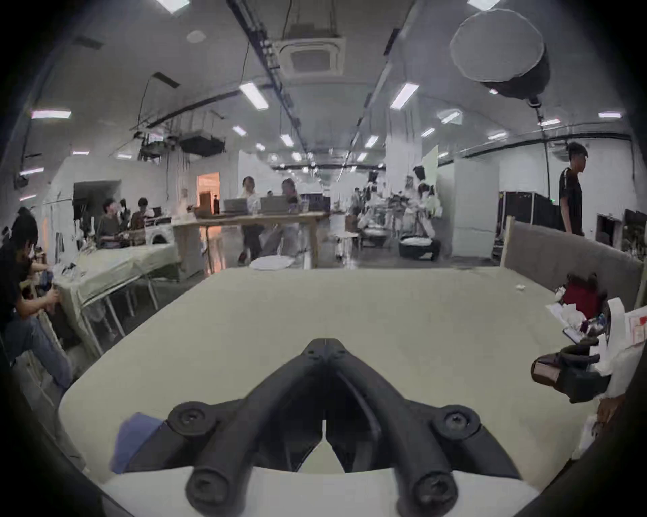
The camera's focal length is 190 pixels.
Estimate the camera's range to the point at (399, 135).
4.89 m.
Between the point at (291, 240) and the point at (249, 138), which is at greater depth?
The point at (249, 138).
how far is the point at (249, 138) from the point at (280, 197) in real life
6.95 m.
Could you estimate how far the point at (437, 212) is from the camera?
3.17 m.
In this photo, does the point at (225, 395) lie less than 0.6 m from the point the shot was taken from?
Yes.
